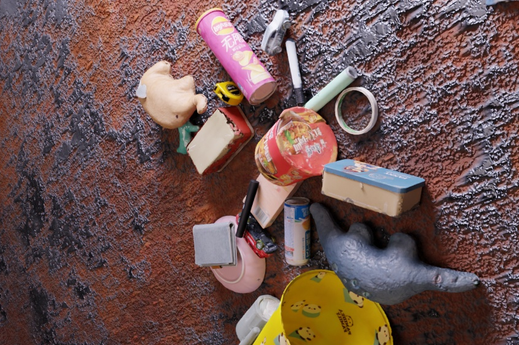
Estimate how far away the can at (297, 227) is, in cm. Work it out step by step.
Opposite edges: (296, 197), (298, 265)
True span ≈ 14.2 cm
Span in pixels = sqrt((298 - 296)^2 + (265 - 197)^2) = 68 px
Focal length ≈ 560 px
Depth = focal length * true span / span in pixels = 560 * 14.2 / 68 = 116.9 cm
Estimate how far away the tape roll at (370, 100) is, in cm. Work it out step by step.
Opposite edges: (356, 86), (356, 135)
True span ≈ 8.8 cm
Span in pixels = 135 - 86 = 49 px
Depth = focal length * true span / span in pixels = 560 * 8.8 / 49 = 100.6 cm
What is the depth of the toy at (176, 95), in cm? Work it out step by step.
Opposite edges: (151, 66), (187, 121)
True span ≈ 15.4 cm
Span in pixels = sqrt((187 - 151)^2 + (121 - 66)^2) = 66 px
Depth = focal length * true span / span in pixels = 560 * 15.4 / 66 = 130.7 cm
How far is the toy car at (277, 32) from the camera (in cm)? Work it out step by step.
Opposite edges: (284, 9), (268, 55)
True span ≈ 9.3 cm
Span in pixels = sqrt((284 - 268)^2 + (55 - 9)^2) = 49 px
Depth = focal length * true span / span in pixels = 560 * 9.3 / 49 = 106.3 cm
